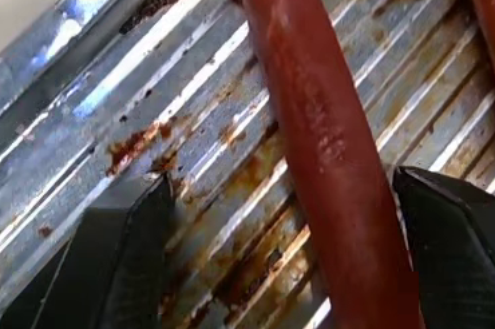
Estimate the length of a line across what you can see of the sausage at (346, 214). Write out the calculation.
Actual size ≈ 1.8 cm
Endpoints: (308, 224), (395, 202)
Size in the image = √((395 − 308)² + (224 − 202)²) = 90 px
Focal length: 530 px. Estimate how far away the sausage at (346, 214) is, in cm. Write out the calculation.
Distance from the camera = focal length × actual size ÷ size in the image = 530 × 1.8 ÷ 90 = 10.6 cm
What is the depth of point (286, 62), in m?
0.10
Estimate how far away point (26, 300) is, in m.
0.07
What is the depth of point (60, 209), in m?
0.10
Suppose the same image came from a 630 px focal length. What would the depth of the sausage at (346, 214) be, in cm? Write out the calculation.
Distance from the camera = focal length × actual size ÷ size in the image = 630 × 1.8 ÷ 90 = 12.6 cm
